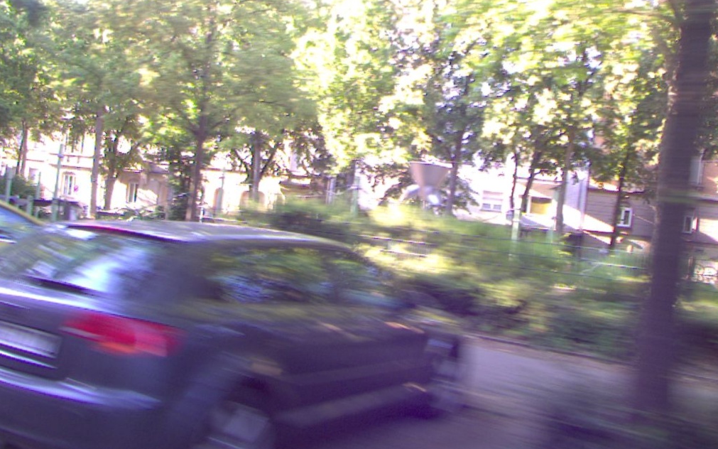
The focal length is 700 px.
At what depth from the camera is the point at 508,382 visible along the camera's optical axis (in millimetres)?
7279

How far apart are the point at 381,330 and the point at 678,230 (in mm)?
2021

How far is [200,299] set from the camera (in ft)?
11.8

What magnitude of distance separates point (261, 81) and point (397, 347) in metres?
13.6

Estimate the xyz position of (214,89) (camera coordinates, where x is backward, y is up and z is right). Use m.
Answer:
(-19.45, 3.49, -3.88)

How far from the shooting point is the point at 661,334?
4046mm

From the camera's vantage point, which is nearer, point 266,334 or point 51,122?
point 266,334

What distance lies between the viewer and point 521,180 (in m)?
50.0

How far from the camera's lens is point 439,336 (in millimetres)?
5521

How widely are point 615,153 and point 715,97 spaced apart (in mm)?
41999

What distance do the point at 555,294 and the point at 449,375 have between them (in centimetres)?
643

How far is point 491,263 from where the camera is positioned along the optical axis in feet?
37.1

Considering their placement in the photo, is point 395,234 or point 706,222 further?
point 395,234

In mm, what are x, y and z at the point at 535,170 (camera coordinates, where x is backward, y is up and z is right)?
(-42382, 3199, 10823)

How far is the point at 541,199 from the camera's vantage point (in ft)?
177

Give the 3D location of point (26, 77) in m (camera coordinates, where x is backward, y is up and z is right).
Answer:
(-38.10, 7.31, -17.17)

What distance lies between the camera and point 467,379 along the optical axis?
6.42m

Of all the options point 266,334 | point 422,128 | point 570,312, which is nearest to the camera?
point 266,334

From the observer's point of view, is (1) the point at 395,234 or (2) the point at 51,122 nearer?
(1) the point at 395,234

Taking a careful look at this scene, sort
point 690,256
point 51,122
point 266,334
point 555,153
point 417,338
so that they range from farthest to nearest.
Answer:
point 51,122
point 555,153
point 417,338
point 690,256
point 266,334

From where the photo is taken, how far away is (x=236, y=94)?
19.1 meters

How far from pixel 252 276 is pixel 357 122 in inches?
1077

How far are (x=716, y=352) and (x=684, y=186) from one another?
19.3 ft
